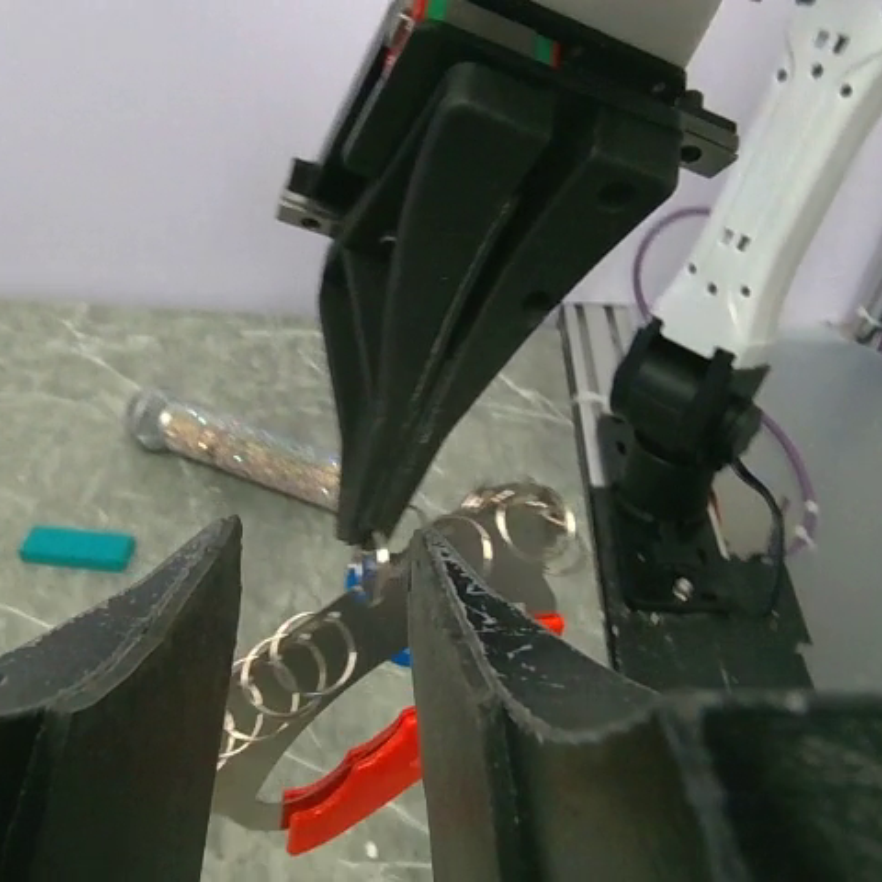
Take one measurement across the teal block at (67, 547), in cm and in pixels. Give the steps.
Physical size ~ 7.8 cm
Endpoints: (25, 543), (133, 554)
Size in the image = sqrt((133 - 25)**2 + (554 - 543)**2) = 109 px
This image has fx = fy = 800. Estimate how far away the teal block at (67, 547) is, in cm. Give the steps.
Depth = focal length * physical size / size in the image = 800 * 7.8 / 109 = 57.2 cm
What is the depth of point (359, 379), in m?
0.221
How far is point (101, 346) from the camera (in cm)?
76.2
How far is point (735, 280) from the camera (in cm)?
45.7
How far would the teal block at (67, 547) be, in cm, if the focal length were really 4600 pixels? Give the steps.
Depth = focal length * physical size / size in the image = 4600 * 7.8 / 109 = 329.2 cm
